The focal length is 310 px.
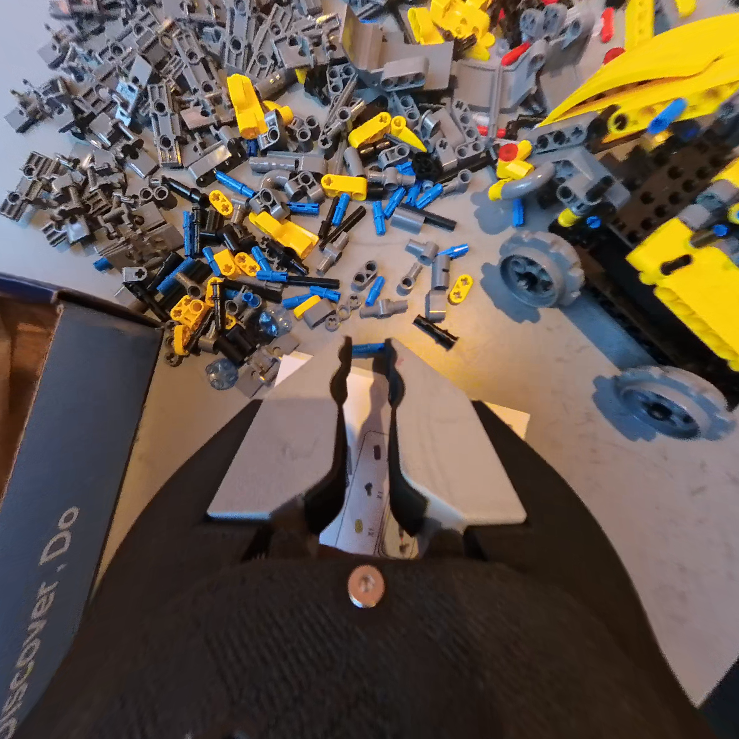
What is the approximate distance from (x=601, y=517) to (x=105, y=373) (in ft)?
0.778

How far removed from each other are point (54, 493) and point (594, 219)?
0.784 feet

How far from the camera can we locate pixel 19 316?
0.154 meters

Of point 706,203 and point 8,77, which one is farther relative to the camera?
point 8,77

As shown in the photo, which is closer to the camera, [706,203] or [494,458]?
[494,458]

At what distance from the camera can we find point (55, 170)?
0.543 feet

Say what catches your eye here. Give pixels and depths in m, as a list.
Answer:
- blue pin (368, 348): 0.157 m

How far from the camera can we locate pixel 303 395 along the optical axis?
0.316 feet

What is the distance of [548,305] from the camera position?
0.460ft

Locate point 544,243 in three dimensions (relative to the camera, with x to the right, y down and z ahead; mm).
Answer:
(70, -51, 124)

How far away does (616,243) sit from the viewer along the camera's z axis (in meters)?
0.133

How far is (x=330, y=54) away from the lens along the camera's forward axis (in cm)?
15.9

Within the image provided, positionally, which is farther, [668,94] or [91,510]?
[91,510]

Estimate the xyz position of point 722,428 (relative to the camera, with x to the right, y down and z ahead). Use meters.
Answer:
(0.137, 0.023, 0.120)

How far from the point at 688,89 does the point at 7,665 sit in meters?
0.302

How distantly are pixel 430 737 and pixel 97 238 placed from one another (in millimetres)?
225

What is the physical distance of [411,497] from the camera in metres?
0.070

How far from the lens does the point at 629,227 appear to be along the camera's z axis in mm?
130
